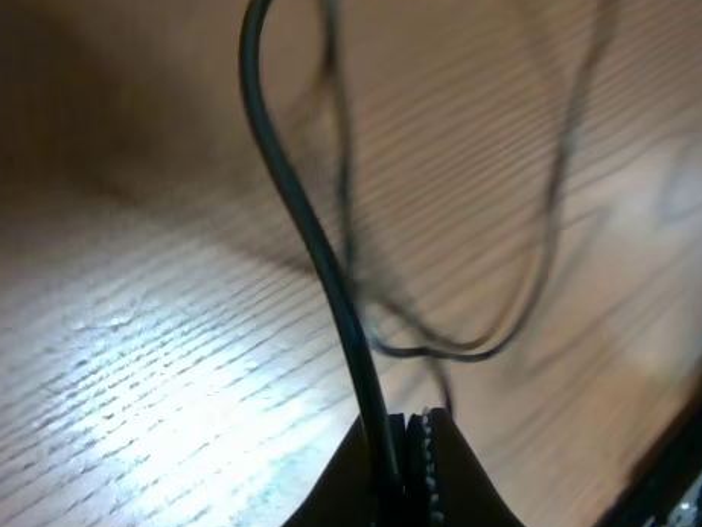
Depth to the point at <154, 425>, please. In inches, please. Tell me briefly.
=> Roughly 6.1 in.
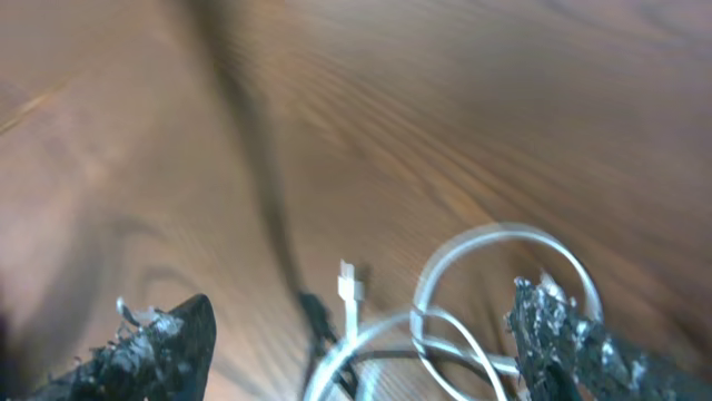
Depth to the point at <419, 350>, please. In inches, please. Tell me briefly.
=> Roughly 9.1 in.
